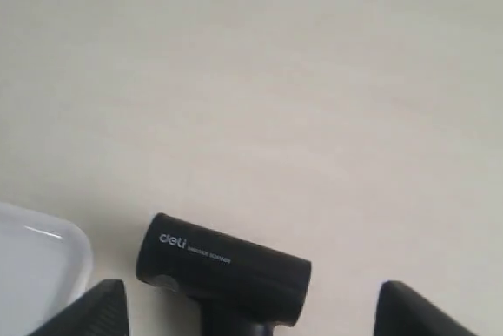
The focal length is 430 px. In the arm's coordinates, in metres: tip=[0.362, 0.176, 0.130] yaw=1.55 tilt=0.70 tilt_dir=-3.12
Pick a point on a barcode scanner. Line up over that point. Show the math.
Barcode scanner: at (248, 287)
Spot straight below the gripper: (252, 326)
Offset right in the picture ≈ -0.001 m
Offset up in the picture ≈ 0.018 m
Picture right, in the arm's axes = (cos(yaw), sin(yaw)) = (cos(1.55), sin(1.55)) = (0.021, 1.000)
Picture up, in the arm's axes = (-sin(yaw), cos(yaw)) = (-1.000, 0.021)
Move = offset right × picture right + offset up × picture up = -0.001 × (0.021, 1.000) + 0.018 × (-1.000, 0.021) = (-0.018, -0.001) m
Target = tip + move = (0.362, 0.176) + (-0.018, -0.001) = (0.344, 0.175) m
Length of the move = √((-0.018)² + (-0.001)²) = 0.018 m
Lined up before the move (within 0.02 m)? 0.018 < 0.02, so yes
